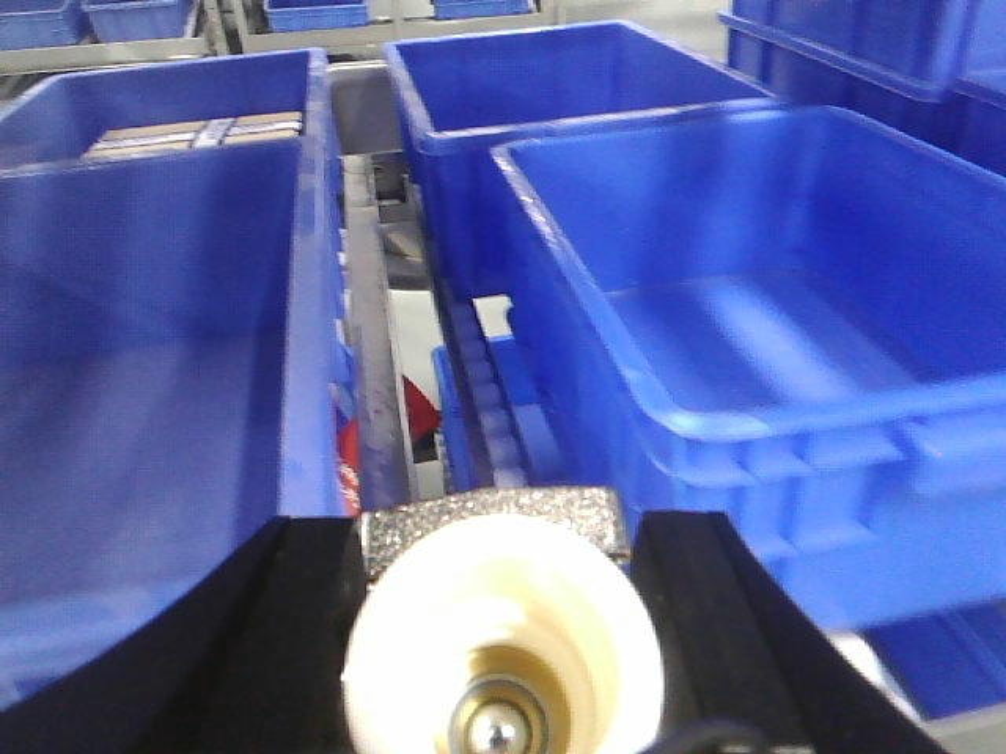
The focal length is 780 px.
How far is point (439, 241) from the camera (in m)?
0.755
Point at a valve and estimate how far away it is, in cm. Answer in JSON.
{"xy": [503, 629], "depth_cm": 11.3}
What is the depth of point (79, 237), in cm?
64.8
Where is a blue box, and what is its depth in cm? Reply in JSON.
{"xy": [755, 314], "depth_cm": 71.6}
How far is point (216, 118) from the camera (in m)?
1.031
